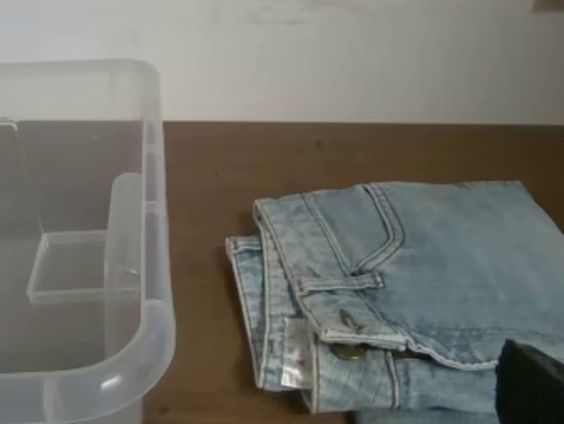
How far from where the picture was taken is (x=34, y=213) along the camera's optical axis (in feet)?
1.264

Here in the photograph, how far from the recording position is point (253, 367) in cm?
32.0

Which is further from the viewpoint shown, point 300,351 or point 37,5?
point 37,5

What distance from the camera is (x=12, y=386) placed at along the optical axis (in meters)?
0.159

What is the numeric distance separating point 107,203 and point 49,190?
0.143 ft

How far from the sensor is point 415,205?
1.390 ft

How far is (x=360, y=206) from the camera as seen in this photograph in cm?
42.2

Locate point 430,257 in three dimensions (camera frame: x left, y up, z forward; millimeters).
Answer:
(-92, -28, 364)

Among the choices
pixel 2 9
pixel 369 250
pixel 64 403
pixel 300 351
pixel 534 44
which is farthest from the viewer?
pixel 534 44

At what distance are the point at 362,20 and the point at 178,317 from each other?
397 millimetres

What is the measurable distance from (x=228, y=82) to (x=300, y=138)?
0.342 feet

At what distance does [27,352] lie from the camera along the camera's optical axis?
1.000ft

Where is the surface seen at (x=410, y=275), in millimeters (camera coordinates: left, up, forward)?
(-76, -38, 347)

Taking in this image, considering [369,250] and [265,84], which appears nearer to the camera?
[369,250]

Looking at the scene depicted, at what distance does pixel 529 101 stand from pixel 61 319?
56.5 cm

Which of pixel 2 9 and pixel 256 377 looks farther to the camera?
pixel 2 9

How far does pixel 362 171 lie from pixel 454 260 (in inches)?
7.78

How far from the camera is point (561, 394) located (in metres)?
0.085

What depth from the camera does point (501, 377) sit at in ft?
0.329

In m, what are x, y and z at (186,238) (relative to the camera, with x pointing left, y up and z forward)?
(0.075, -0.021, 0.422)

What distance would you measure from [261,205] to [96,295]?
0.145 m

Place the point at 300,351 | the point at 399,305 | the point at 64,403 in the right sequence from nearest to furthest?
the point at 64,403 < the point at 300,351 < the point at 399,305

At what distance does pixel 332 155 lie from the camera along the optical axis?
1.867 feet
